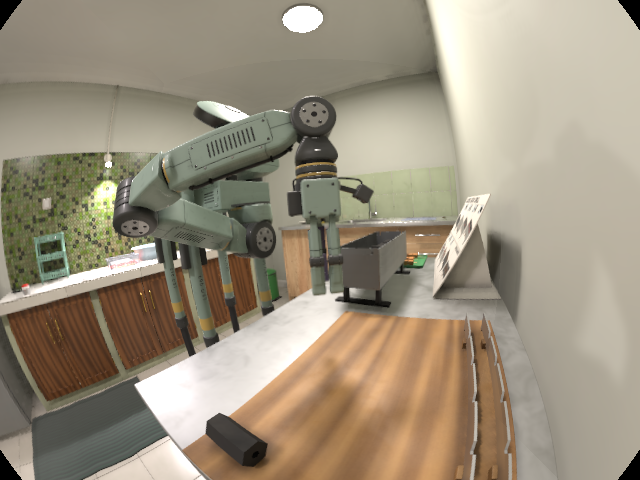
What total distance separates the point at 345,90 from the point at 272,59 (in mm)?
1041

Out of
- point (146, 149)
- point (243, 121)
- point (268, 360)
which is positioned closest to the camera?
point (243, 121)

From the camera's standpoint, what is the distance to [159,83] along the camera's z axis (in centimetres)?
149.5

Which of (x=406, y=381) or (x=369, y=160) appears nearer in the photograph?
(x=406, y=381)

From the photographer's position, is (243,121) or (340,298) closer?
(243,121)

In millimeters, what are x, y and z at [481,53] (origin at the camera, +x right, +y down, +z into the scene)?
(439, -507, 367)

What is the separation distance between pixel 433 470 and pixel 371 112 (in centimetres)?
272.6

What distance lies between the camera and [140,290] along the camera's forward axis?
1.289 m

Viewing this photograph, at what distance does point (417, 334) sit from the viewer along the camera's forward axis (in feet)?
1.235

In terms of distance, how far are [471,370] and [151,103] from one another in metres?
2.801

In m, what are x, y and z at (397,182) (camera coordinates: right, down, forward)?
(0.806, -0.598, 2.255)

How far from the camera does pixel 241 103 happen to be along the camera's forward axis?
7.908ft

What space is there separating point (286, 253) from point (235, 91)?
192.2cm

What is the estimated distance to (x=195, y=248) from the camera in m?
0.600

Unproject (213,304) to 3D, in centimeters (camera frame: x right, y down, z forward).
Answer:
(-96.2, 58.2, 187.5)

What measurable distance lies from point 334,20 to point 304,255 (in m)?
2.121

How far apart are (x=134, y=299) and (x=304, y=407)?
167.1cm

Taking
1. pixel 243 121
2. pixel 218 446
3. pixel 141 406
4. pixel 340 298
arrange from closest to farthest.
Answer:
pixel 218 446
pixel 243 121
pixel 340 298
pixel 141 406

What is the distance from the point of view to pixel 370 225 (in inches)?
72.77

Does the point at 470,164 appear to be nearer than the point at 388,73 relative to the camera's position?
Yes

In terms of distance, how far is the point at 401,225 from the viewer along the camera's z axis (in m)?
1.718

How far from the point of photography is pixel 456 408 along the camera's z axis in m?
0.189

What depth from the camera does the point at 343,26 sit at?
1.230m
